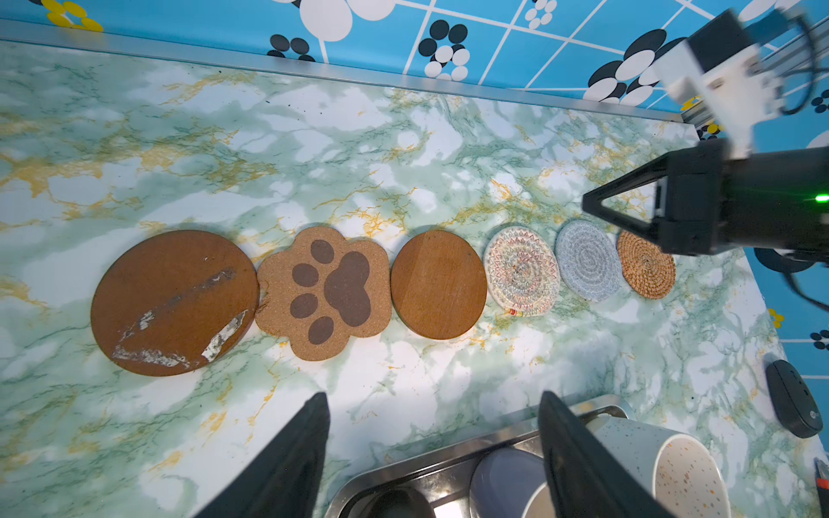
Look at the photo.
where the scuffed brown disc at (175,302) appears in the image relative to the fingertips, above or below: above
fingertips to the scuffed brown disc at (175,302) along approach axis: 5.1 inches
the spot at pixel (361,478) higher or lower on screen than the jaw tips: lower
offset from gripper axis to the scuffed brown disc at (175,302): left: 8.2 inches and down: 2.4 inches
